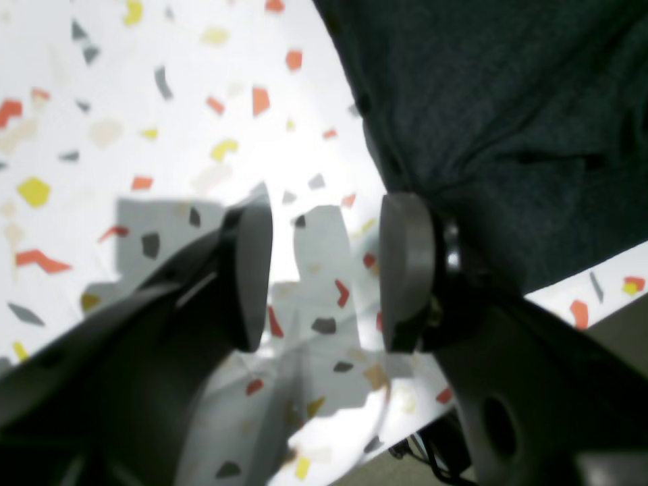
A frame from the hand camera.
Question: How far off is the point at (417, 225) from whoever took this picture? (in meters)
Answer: Depth: 0.081 metres.

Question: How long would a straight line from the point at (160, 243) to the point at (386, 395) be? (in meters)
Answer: Best guess: 0.114 metres.

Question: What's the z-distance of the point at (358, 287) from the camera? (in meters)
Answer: 0.159 metres or so.

